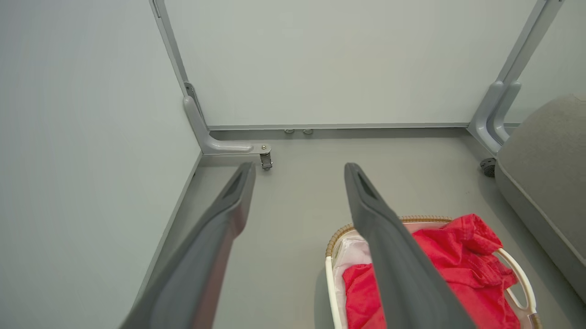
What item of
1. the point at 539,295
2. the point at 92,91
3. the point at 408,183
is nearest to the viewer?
the point at 92,91

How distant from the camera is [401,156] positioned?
768 millimetres

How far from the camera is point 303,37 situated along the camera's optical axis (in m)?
0.59

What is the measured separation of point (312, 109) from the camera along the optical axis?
0.73 m

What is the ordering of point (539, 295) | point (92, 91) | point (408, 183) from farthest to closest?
point (408, 183), point (539, 295), point (92, 91)

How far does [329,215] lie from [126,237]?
445 mm

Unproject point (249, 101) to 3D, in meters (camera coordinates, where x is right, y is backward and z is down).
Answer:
(-0.139, -0.706, -0.177)

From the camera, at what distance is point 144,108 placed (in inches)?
16.23

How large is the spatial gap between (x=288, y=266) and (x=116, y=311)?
12.42 inches

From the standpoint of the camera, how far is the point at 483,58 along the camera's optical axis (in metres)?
0.63

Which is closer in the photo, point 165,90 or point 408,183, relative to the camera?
point 165,90

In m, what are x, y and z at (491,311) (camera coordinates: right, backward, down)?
(0.293, -0.314, 0.231)

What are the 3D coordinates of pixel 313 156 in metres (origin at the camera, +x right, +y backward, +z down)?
(0.069, -0.770, -0.002)

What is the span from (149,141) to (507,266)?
671mm

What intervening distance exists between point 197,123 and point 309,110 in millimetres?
345

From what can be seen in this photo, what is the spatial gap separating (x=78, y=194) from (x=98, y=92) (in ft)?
0.48

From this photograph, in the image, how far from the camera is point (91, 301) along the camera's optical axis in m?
0.29

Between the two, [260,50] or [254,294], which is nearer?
[254,294]

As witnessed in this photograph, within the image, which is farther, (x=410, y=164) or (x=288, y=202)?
(x=410, y=164)

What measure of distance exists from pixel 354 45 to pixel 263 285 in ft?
2.08

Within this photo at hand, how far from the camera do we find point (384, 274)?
0.222 ft

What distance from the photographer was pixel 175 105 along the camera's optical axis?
524 mm

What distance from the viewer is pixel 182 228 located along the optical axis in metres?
0.57
